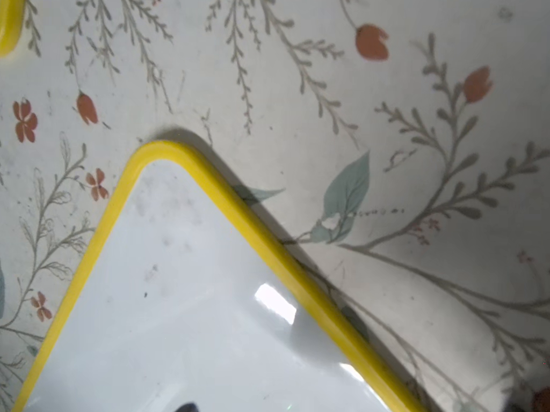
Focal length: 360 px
In this image, is the board at 199,350 over 5.7 centimeters away from the camera? (Y/N)

Y.

Find the distance between the spot at 0,204 and the camera. [centimeters]

19.3

Give me the direct distance from the spot at 175,16 to the board at 199,350. [centimeters]

10.3

Could you estimate how far the spot at 175,16 is from the camera? [centimeters]

11.9

